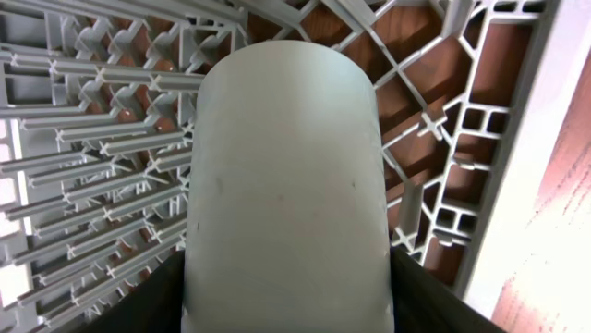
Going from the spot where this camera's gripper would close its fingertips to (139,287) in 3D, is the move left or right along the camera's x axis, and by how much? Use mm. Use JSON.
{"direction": "left", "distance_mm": 37}

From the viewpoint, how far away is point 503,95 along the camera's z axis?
178 mm

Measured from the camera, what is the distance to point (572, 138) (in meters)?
0.175

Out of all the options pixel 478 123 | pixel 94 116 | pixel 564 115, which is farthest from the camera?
pixel 94 116

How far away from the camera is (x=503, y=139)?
6.99 inches

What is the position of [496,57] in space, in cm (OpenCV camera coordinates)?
(12.1, -6.4, 17.7)

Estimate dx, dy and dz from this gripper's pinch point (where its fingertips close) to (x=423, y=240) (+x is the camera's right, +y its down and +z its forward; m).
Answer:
(0.092, 0.019, 0.115)

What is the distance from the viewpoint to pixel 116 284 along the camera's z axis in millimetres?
360

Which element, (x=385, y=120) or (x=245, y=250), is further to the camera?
(x=385, y=120)

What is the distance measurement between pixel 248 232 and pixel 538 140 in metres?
0.179

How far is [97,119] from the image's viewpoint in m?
0.328

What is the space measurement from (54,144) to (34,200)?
0.236ft

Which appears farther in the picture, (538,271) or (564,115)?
(538,271)

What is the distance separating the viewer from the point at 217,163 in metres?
0.082

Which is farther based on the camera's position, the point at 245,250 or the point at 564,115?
the point at 564,115

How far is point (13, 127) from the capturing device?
1.077ft

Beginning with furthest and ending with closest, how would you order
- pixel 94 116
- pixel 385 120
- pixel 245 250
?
1. pixel 94 116
2. pixel 385 120
3. pixel 245 250

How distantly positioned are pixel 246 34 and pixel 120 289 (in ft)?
1.169

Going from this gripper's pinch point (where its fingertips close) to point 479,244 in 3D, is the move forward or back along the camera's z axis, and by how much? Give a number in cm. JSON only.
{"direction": "forward", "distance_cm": 9.5}

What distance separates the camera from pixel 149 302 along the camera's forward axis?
6.8 cm

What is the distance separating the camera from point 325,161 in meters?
0.078

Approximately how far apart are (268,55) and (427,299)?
0.251ft

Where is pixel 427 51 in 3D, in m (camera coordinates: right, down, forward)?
(0.086, -0.073, 0.191)

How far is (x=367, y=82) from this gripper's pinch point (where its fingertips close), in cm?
6.7

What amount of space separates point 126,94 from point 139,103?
15 millimetres

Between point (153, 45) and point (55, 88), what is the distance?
0.602ft

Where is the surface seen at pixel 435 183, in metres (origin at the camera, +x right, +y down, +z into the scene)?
(0.097, 0.013, 0.203)
